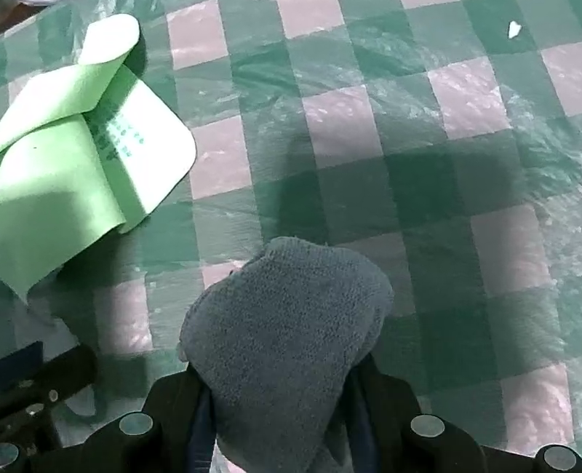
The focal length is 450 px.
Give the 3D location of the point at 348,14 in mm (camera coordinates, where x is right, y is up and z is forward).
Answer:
(28, 107, 197)

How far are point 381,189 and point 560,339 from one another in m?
0.100

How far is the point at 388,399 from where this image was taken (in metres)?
0.088

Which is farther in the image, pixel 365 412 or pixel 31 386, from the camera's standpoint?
pixel 31 386

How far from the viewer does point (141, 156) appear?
21.3 cm

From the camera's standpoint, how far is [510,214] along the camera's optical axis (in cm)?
17.3

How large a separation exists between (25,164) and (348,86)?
0.500 feet

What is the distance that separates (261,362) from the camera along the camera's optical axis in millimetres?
99

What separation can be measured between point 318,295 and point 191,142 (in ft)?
0.448

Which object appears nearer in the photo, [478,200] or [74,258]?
[478,200]

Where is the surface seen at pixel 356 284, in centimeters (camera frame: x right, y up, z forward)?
(1.4, -1.0, 9.6)

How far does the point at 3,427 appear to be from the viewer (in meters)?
0.115

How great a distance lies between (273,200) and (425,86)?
8.6 centimetres

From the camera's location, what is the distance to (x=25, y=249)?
176 mm

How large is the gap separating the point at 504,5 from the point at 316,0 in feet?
0.309

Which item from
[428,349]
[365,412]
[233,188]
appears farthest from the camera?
[233,188]

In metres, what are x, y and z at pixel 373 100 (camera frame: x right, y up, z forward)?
(0.037, 0.061, 0.193)

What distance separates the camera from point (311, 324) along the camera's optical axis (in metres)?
0.097

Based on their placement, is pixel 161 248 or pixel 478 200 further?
pixel 161 248

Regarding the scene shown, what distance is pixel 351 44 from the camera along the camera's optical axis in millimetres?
197

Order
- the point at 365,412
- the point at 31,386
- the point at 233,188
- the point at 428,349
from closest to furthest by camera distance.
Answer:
the point at 365,412, the point at 31,386, the point at 428,349, the point at 233,188

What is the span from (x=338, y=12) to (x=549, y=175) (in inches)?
4.88

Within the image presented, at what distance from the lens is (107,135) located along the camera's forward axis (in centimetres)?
21.8
